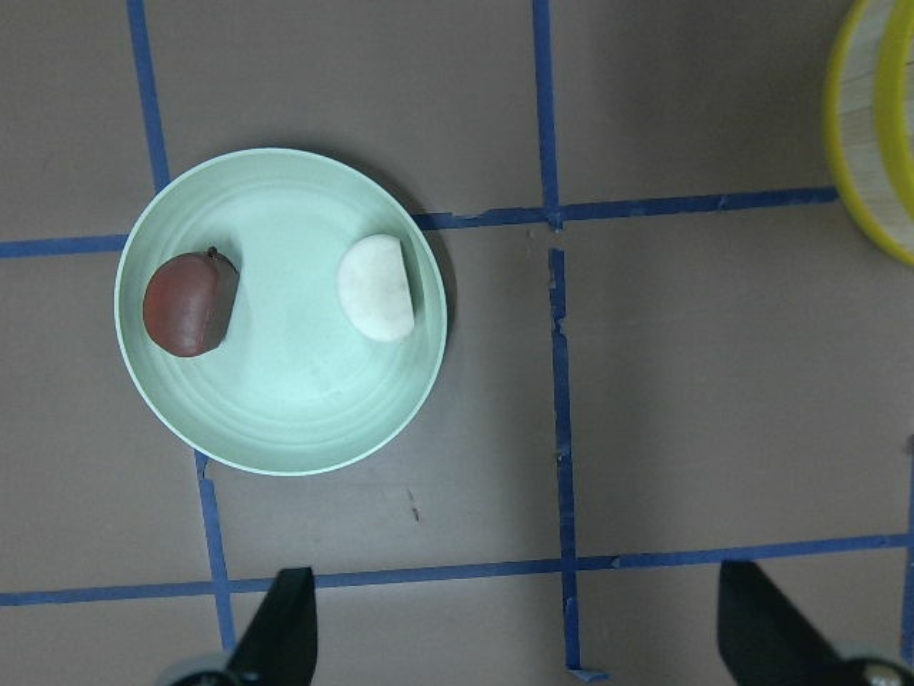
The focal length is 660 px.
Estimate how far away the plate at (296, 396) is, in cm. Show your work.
Physical size ≈ 19.7 cm
Edge pixels: (114, 312), (444, 312)
Size in pixels = 444 - 114 = 330 px
Distance from the camera = focal length × physical size / size in pixels = 660 × 19.7 / 330 = 39.4 cm
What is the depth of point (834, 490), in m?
0.449
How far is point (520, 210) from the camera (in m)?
0.417
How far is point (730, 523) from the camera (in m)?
0.454
